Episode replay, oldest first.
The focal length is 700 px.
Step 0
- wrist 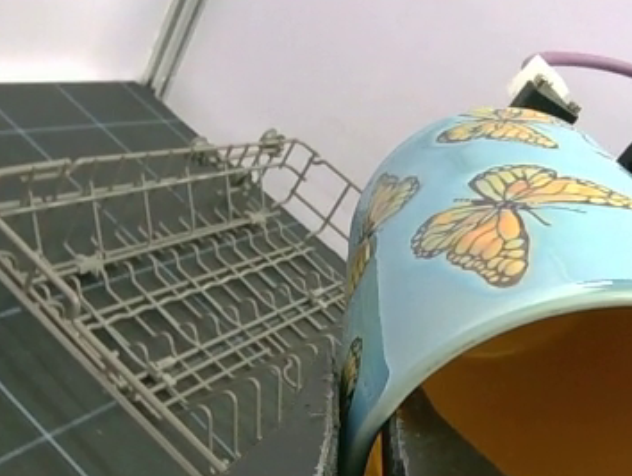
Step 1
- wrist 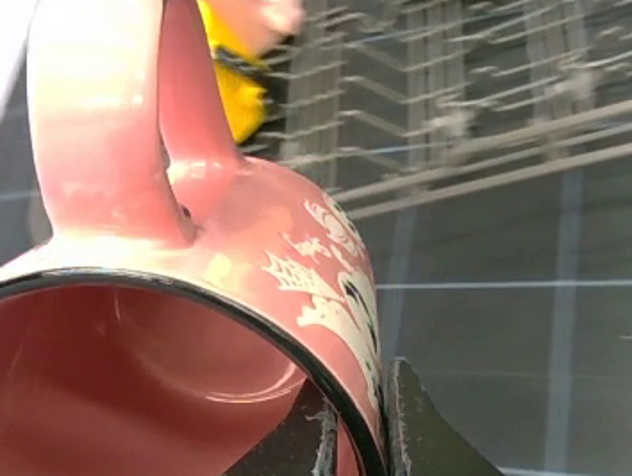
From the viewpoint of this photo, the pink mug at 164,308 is 175 mm away.
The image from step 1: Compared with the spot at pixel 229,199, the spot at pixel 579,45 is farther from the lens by 308 mm.
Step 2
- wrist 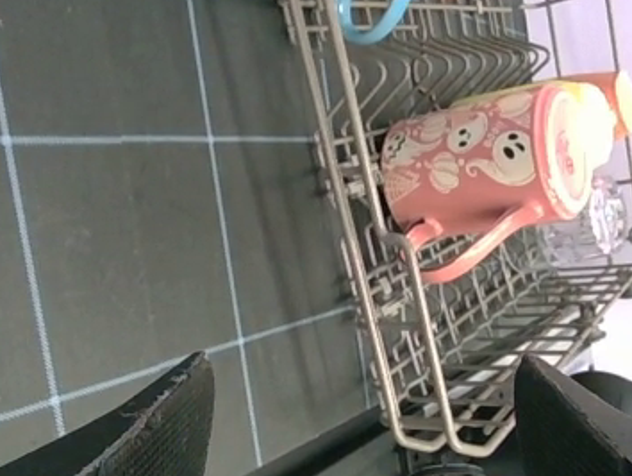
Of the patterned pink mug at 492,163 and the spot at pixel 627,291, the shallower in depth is the patterned pink mug at 492,163.
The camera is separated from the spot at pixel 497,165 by 420 mm.
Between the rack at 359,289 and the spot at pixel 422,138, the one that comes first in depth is the rack at 359,289.
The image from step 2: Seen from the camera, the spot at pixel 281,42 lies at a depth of 429 mm.
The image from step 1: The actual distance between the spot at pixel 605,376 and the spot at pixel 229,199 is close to 287 mm.
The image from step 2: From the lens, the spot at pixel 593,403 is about 112 mm away.
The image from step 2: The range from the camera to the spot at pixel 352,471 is 438 mm.
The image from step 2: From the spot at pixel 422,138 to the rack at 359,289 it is 133 mm.
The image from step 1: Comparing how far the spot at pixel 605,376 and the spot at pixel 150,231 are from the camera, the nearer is the spot at pixel 150,231.
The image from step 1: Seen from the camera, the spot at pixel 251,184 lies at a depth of 147 mm.
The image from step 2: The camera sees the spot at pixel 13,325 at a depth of 288 mm.
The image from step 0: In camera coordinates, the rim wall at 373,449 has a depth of 108 mm.
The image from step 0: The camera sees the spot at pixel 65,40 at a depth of 863 mm.
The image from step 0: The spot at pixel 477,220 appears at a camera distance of 120 mm.
